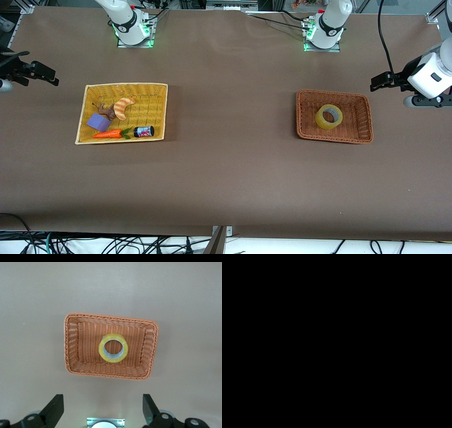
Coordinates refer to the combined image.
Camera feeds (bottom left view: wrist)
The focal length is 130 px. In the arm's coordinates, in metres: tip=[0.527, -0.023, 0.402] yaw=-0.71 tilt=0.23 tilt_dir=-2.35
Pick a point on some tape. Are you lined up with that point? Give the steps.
Tape: at (113, 348)
Going straight down, the gripper lands at: (110, 330)
Offset right in the image ≈ 0.010 m
Offset up in the image ≈ -0.076 m
Image right, in the arm's axes = (cos(yaw), sin(yaw)) = (cos(-0.71), sin(-0.71)) = (0.758, -0.652)
Image up, in the arm's axes = (-sin(yaw), cos(yaw)) = (0.652, 0.758)
Move = offset right × image right + offset up × image up = 0.010 × (0.758, -0.652) + (-0.076) × (0.652, 0.758) = (-0.042, -0.064) m
Goal = tip + move = (0.527, -0.023) + (-0.042, -0.064) = (0.485, -0.087) m
Distance to move = √((-0.042)² + (-0.064)²) = 0.077 m
Lined up (within 0.02 m)? 0.077 ≥ 0.02, so no
